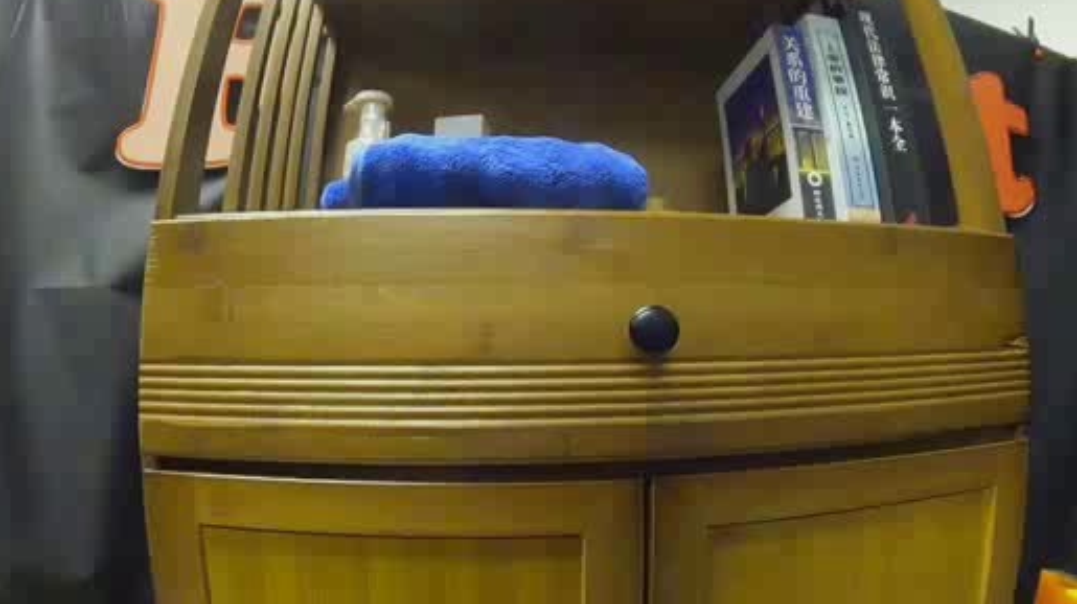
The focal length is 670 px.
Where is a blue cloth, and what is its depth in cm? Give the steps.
Pixel: (421, 172)
Edge pixels: (354, 171), (645, 173)
Size in pixels = √((645 - 354)² + (173 - 171)²) = 291 px
Real size ≈ 17.1 cm
Depth = focal length · real size / size in pixels = 670 · 17.1 / 291 = 39.4 cm
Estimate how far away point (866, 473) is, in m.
0.338
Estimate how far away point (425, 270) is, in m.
0.325
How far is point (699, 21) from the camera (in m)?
0.697
